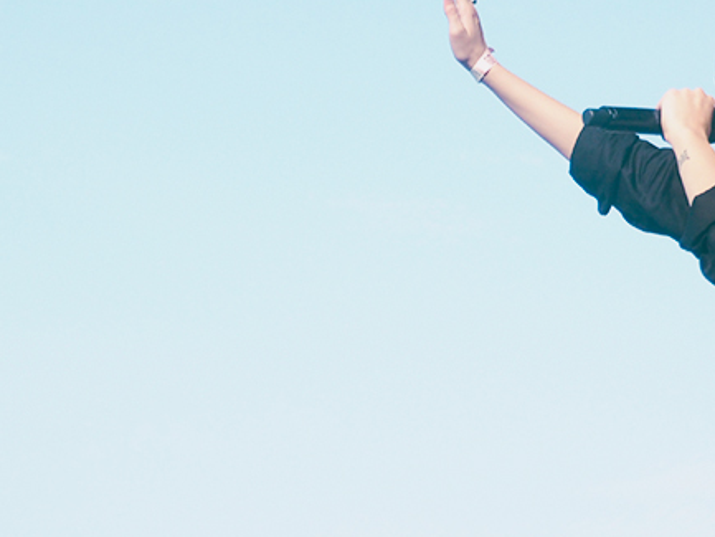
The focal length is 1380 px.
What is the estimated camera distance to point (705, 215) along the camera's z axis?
5.12 ft

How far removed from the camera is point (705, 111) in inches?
67.8

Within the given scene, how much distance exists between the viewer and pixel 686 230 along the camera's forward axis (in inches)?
63.1

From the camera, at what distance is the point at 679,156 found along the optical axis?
166 centimetres

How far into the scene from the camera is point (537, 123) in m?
2.03

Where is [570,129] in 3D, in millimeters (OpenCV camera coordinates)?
(310, -200, 1969)

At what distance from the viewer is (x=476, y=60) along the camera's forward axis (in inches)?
88.0

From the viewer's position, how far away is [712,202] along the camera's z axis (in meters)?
1.56

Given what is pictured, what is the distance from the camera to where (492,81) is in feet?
7.15

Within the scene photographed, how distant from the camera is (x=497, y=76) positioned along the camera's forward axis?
217cm
